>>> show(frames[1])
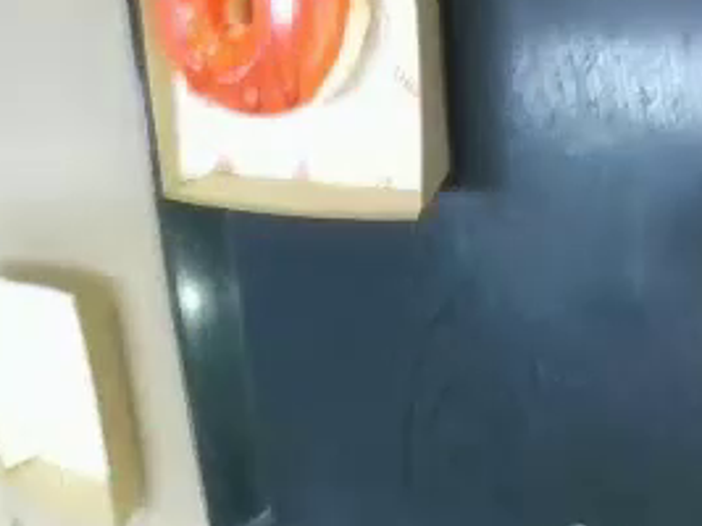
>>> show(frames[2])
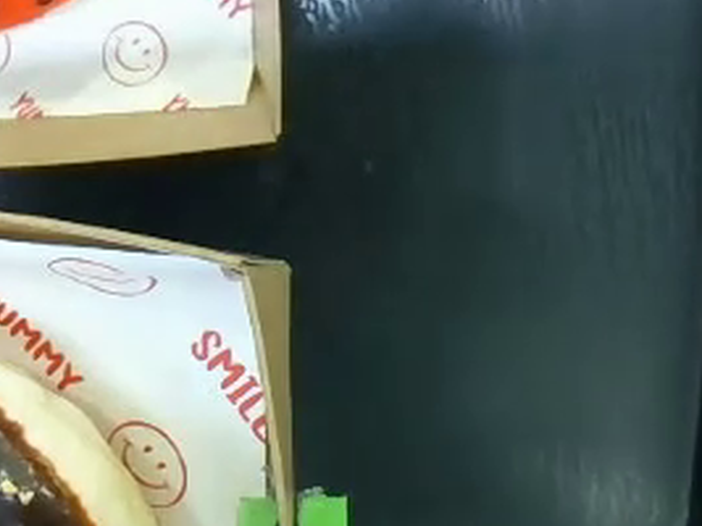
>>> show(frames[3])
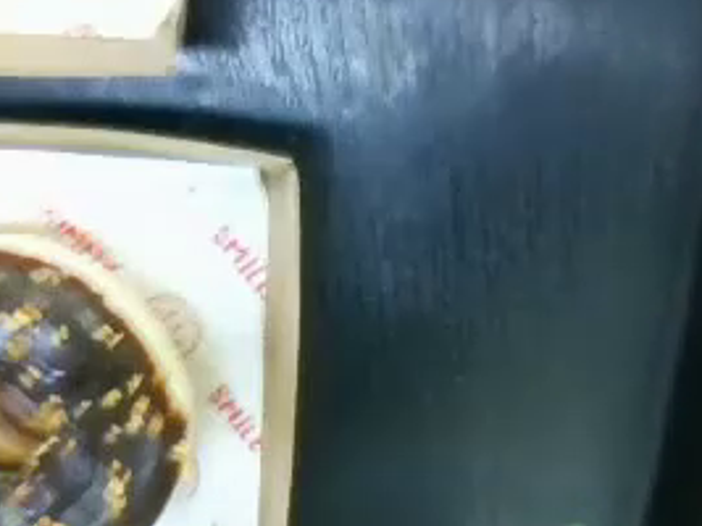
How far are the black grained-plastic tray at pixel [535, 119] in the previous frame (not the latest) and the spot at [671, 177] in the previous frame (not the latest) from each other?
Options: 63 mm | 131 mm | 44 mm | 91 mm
44 mm
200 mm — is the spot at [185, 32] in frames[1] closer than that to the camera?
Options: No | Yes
No
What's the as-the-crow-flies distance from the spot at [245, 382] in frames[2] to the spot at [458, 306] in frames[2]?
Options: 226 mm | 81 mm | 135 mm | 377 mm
135 mm
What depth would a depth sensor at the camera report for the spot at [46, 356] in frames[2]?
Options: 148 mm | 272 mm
148 mm
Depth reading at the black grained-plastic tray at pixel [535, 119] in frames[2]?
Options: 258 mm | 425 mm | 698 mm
258 mm
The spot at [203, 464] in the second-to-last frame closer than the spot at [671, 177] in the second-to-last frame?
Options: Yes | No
Yes
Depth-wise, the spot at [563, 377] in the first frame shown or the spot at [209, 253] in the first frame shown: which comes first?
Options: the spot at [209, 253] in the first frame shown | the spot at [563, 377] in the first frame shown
the spot at [563, 377] in the first frame shown
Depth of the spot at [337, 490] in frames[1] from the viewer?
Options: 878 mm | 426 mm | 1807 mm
426 mm
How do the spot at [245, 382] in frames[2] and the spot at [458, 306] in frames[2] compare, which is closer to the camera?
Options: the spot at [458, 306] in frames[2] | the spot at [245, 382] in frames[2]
the spot at [245, 382] in frames[2]
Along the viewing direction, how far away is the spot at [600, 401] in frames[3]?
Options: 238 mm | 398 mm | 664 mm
238 mm
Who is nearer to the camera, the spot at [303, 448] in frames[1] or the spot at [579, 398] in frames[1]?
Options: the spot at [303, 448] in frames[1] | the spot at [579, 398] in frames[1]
the spot at [579, 398] in frames[1]
